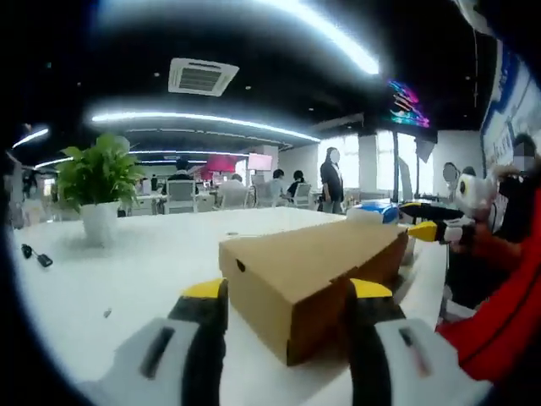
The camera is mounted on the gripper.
Input: Guess how far pixel (331,178) is from the lens.
(1) 2.67m
(2) 1.78m
Output: 1
Input: Need the closer of pixel (210,234) and pixel (315,312) to the camera.
(1) pixel (315,312)
(2) pixel (210,234)
Output: 1
Input: Would you say pixel (275,145) is behind pixel (258,342), depth-wise, from the camera's view?
(1) No
(2) Yes
Output: 2
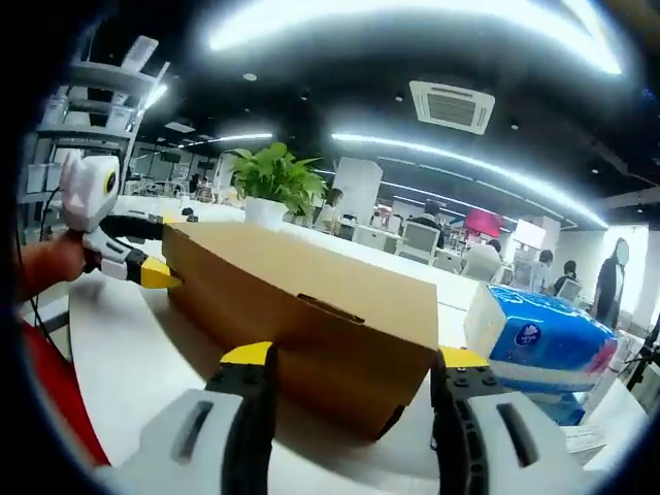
Input: Guess how far pixel (413,266) is from the lens.
(1) 2.41m
(2) 0.59m
(3) 1.51m
(4) 0.95m
Output: 4
Input: Need the closer of pixel (300,73) and pixel (332,385) to the camera.
(1) pixel (332,385)
(2) pixel (300,73)
Output: 1
Input: Would you say pixel (344,107) is behind pixel (347,93), depth-wise, from the camera's view?
(1) Yes
(2) No
Output: 1
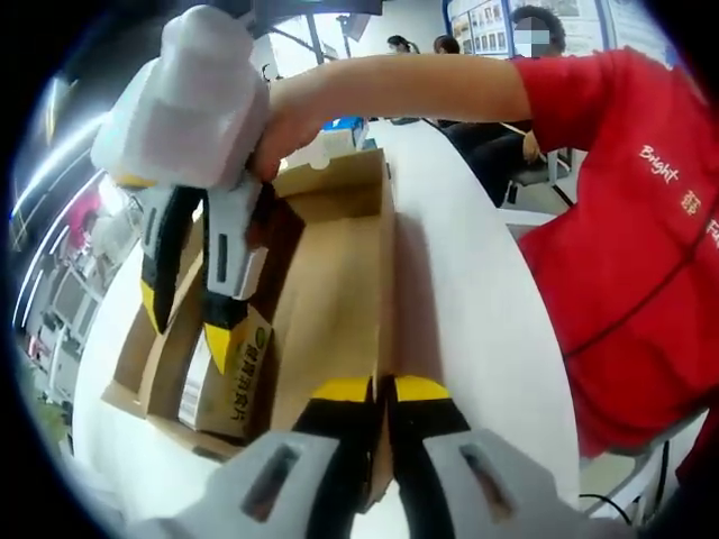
Input: Guess how far pixel (476,401) is from the lens.
(1) 0.15m
(2) 0.61m
(3) 0.30m
(4) 1.23m
Output: 1
Input: Need the closer of pixel (240,418) and pixel (344,292) to the camera.
(1) pixel (240,418)
(2) pixel (344,292)
Output: 1
Input: Would you say pixel (237,219) is behind pixel (418,201), depth-wise, from the camera's view?
(1) No
(2) Yes
Output: 1
